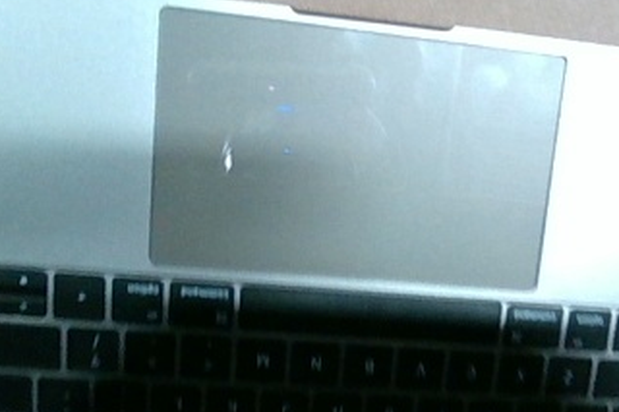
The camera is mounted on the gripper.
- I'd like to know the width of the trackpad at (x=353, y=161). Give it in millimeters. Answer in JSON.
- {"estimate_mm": 83}
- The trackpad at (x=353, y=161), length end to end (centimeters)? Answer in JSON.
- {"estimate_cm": 13}
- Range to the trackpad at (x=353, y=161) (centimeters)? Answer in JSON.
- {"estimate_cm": 25}
